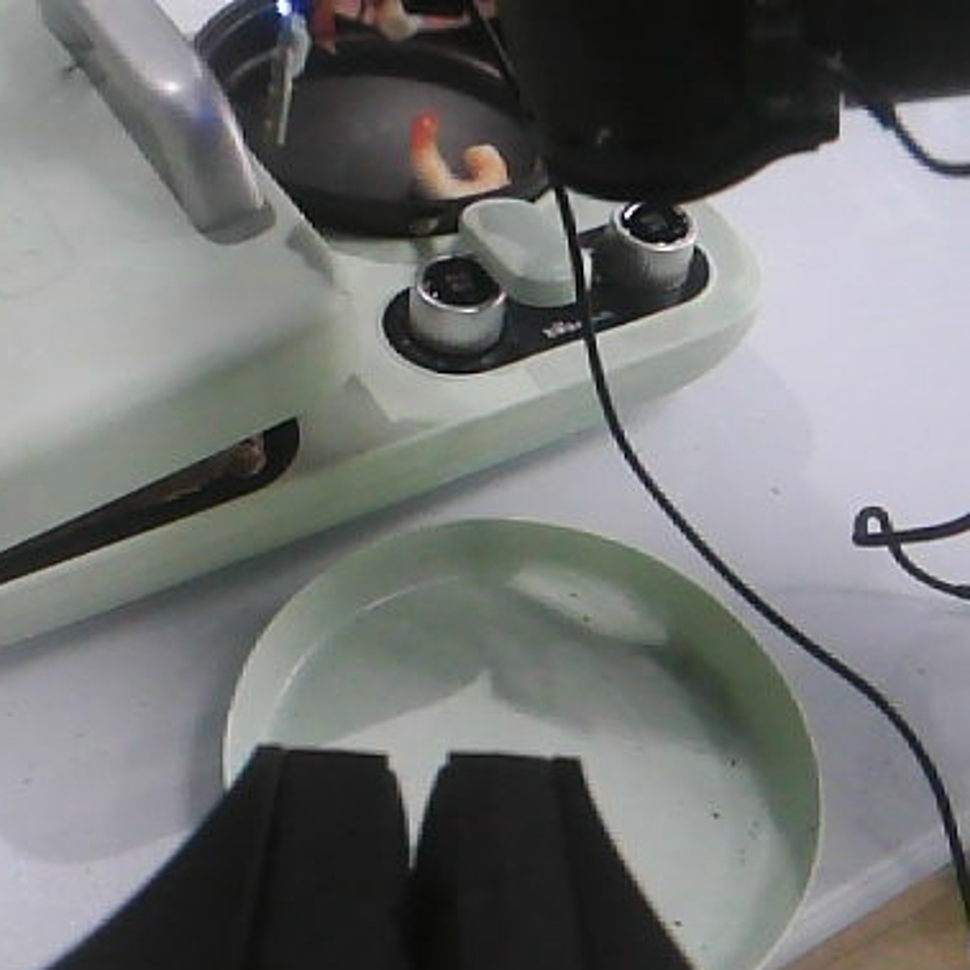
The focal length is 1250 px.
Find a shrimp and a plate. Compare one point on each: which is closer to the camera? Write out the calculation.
Shrimp: at (487, 172), depth ≈ 50.9 cm
Plate: at (515, 638), depth ≈ 43.5 cm
Comparison: 43.5 < 50.9
Closer to the camera: plate
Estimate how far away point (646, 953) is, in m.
0.086
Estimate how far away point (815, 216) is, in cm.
60.0
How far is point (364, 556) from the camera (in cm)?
43.0
